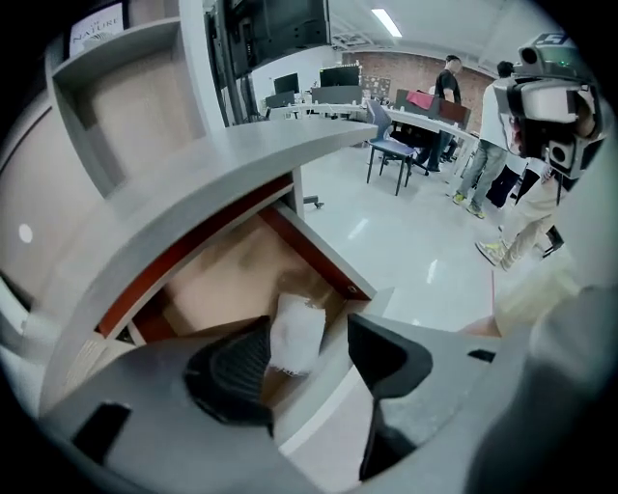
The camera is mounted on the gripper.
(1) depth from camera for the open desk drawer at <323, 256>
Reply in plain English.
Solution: Maybe 6.0 in.
